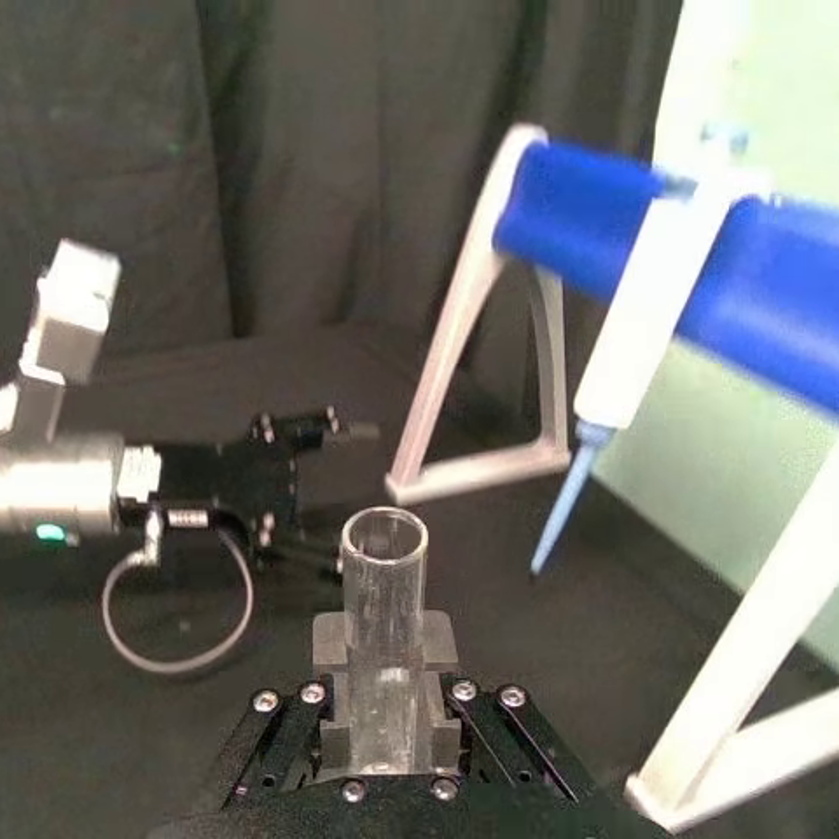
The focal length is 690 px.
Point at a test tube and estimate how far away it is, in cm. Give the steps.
Position in the image: (383, 537)
Edges: (346, 640), (422, 640)
Size in the image = 422 − 346 = 76 px
Real size ≈ 1.5 cm
Depth = focal length × real size / size in the image = 690 × 1.5 / 76 = 13.6 cm
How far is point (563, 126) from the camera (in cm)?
75.6
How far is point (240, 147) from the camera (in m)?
0.728
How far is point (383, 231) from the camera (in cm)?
81.7
